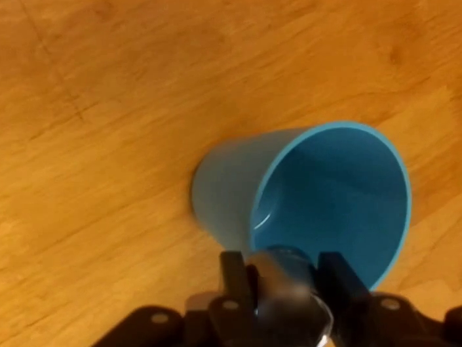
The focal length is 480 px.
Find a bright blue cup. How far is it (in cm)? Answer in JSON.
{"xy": [331, 189], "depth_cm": 23.1}
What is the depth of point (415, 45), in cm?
27.6
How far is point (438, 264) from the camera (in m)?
0.33
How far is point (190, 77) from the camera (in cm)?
22.9
